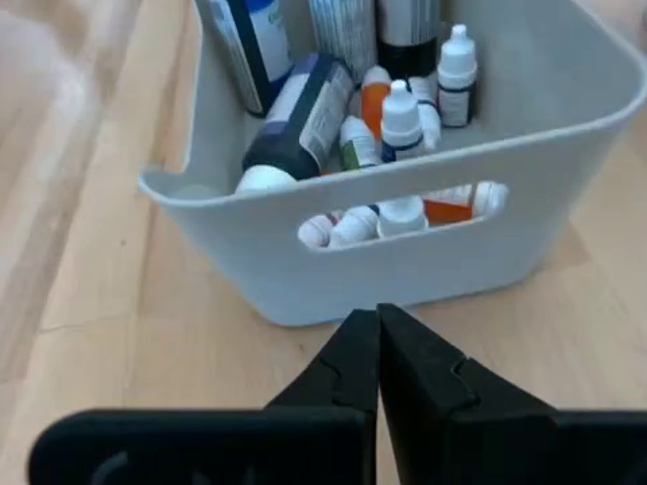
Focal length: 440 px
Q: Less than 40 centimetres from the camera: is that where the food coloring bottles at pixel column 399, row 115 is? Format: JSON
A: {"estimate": true}
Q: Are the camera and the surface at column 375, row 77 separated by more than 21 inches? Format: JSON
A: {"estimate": false}
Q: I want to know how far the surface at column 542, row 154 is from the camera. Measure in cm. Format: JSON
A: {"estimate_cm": 10.9}
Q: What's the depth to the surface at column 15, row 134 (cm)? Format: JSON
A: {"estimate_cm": 29.9}
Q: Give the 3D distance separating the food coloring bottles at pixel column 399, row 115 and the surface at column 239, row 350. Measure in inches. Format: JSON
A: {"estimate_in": 4.5}
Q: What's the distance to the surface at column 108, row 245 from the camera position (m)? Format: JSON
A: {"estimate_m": 0.222}
